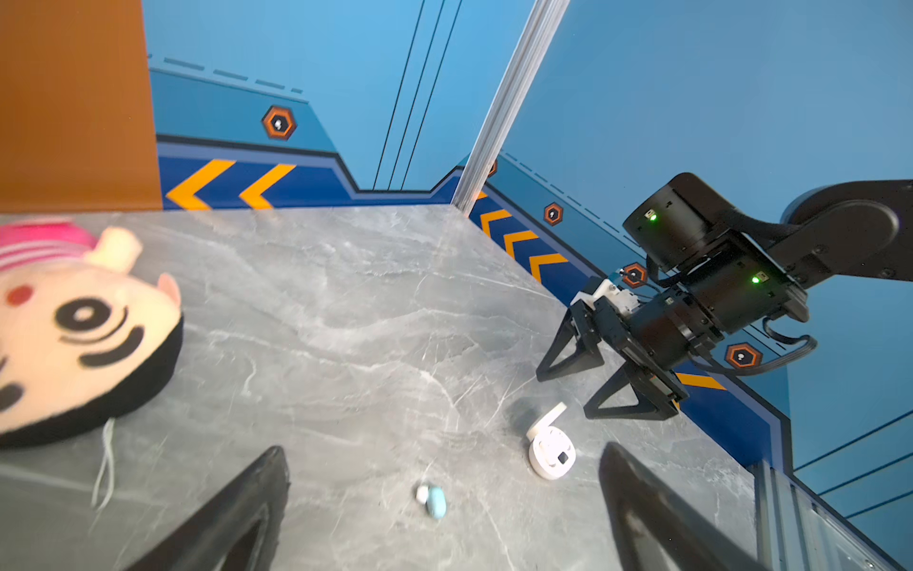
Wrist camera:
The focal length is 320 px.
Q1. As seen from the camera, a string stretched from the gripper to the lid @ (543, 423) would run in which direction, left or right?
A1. Right

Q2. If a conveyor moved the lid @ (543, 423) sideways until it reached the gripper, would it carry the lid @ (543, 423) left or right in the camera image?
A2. Left

